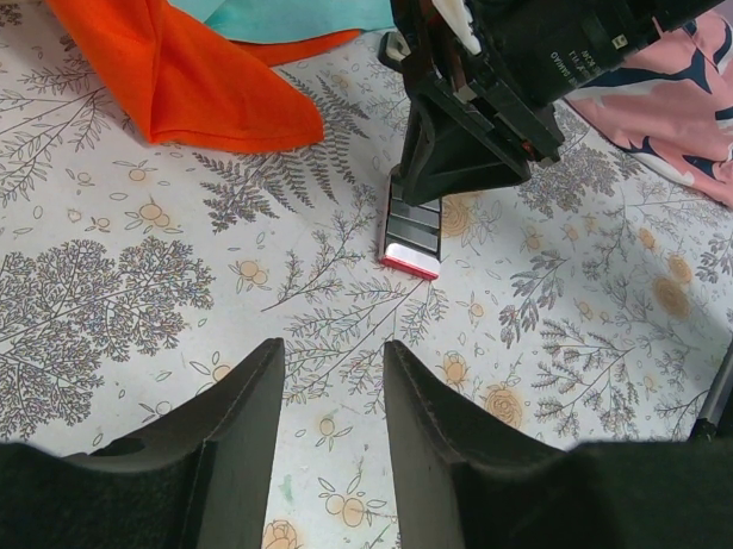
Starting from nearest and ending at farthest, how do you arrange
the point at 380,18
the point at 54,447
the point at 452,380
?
the point at 54,447, the point at 452,380, the point at 380,18

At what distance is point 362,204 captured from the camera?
1.099 ft

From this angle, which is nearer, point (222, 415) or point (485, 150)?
point (222, 415)

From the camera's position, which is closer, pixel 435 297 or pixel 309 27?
pixel 435 297

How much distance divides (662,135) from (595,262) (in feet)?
0.602

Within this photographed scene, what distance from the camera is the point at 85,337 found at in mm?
226

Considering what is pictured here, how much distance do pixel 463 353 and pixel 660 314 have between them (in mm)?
205

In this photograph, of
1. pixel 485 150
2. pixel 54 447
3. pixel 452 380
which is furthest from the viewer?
pixel 452 380

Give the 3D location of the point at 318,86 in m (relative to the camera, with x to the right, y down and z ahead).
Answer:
(-0.035, -0.135, 0.367)

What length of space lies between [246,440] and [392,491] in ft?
0.620

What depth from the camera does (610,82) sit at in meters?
0.479

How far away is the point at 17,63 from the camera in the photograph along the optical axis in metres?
0.272

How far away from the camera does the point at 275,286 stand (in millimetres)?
280

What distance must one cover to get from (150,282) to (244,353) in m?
0.059

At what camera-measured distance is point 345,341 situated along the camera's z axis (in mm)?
284

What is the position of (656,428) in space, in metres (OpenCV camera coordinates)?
(0.200, 0.106, 0.359)

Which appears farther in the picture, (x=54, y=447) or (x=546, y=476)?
(x=54, y=447)

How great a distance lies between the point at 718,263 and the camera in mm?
494

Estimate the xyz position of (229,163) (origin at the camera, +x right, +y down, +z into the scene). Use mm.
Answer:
(-82, -66, 303)

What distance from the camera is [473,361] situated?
1.038 ft

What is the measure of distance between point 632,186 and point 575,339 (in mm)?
206

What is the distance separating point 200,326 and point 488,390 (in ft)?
0.567

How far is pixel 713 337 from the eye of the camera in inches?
17.19
